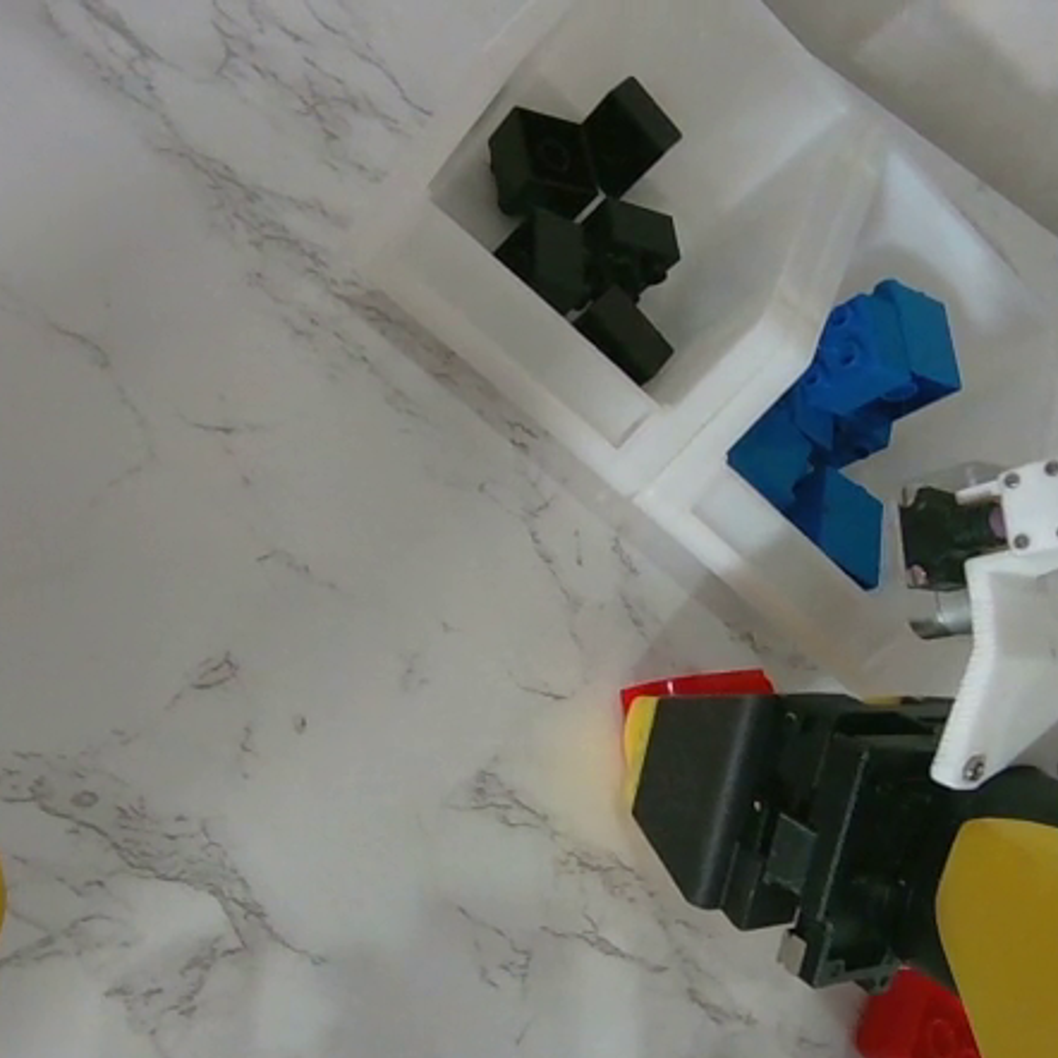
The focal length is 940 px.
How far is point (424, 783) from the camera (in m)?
0.266
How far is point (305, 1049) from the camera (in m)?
0.229
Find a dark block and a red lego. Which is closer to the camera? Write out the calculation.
Dark block: pixel (630, 130), depth ≈ 35.8 cm
Red lego: pixel (917, 1042), depth ≈ 30.0 cm
Depths: 30.0 < 35.8
Closer: red lego
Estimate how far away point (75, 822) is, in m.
0.219
